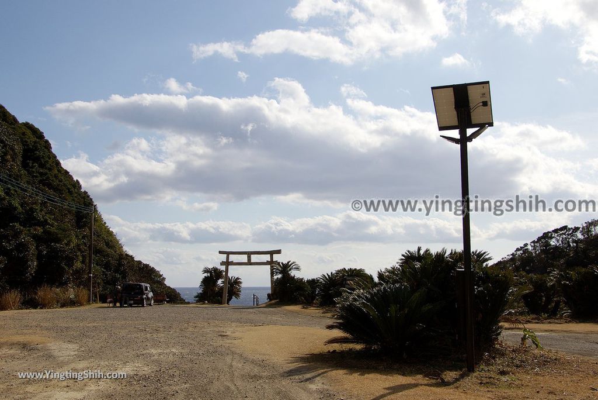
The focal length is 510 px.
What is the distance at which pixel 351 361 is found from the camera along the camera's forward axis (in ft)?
31.9

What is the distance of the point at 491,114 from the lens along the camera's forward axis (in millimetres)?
9477

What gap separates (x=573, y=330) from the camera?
668 inches

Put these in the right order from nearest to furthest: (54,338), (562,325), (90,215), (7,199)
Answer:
(54,338) < (562,325) < (7,199) < (90,215)

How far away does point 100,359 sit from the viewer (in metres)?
9.30

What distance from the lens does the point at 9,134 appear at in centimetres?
3406

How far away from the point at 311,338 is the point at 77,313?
1483 centimetres

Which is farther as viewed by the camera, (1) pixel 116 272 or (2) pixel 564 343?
(1) pixel 116 272

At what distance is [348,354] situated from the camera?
10430 mm

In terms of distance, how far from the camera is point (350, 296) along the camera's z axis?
420 inches

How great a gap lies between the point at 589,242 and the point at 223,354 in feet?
145

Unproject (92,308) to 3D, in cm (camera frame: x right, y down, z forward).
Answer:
(-1204, 632, 2998)

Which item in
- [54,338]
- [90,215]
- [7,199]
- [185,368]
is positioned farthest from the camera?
[90,215]

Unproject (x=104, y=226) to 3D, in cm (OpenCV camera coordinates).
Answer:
(-1993, 266, 5259)

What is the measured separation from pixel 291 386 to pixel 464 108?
5.76 meters

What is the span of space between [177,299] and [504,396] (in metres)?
56.1

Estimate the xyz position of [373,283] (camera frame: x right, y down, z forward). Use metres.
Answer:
(1.67, 1.88, 11.51)

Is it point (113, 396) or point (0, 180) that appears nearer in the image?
point (113, 396)

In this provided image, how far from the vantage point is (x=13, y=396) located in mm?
6691

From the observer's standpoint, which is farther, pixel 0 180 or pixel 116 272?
pixel 116 272

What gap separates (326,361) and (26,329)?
33.1 ft

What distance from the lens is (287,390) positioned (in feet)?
23.7

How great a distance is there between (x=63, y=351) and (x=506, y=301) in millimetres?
9111
